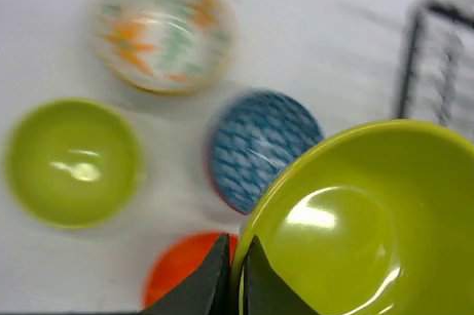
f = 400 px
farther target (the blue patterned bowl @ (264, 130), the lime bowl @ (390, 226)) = The blue patterned bowl
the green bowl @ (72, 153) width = 11.1 cm
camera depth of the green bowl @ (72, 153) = 36.2 cm
